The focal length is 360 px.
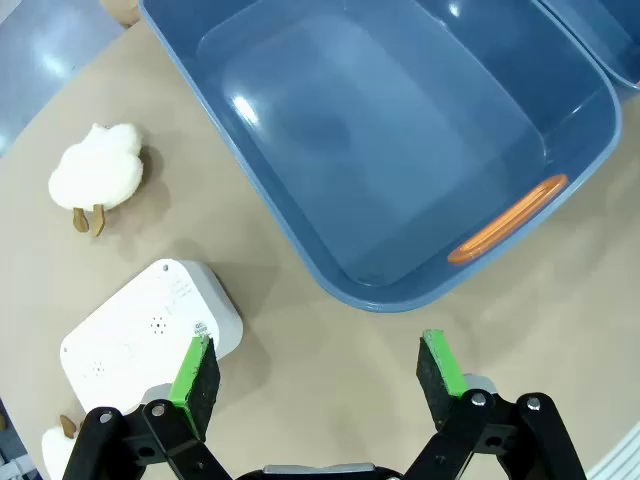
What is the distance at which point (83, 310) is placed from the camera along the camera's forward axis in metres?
0.266

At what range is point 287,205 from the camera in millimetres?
198

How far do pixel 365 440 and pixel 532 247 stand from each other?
18.4 centimetres

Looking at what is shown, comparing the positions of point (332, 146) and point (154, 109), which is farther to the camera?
point (154, 109)

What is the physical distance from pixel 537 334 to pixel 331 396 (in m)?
0.156

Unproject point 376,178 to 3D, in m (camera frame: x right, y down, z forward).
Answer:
(0.040, -0.047, 0.248)

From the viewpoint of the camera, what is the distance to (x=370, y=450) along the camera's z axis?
9.02 inches

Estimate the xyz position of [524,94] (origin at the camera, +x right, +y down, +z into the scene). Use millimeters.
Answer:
(154, -114, 227)

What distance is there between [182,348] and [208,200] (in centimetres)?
11.3

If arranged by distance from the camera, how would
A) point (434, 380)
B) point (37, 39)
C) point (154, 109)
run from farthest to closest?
point (37, 39), point (154, 109), point (434, 380)

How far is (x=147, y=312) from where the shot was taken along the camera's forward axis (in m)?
0.210

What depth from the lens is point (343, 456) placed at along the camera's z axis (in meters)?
0.231

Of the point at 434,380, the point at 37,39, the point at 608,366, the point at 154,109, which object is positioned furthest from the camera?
the point at 37,39

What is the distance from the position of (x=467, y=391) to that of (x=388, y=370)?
145mm

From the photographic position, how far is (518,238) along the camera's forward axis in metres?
0.143

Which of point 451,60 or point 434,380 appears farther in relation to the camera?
point 451,60

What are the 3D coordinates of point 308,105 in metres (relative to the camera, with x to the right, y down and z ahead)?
(-0.008, -0.105, 0.260)

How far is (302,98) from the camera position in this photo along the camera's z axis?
0.261m

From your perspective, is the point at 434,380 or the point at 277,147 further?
the point at 277,147

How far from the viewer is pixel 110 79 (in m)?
0.294

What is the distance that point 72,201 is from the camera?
0.813ft

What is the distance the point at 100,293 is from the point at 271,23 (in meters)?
0.273

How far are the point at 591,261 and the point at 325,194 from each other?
0.214 meters
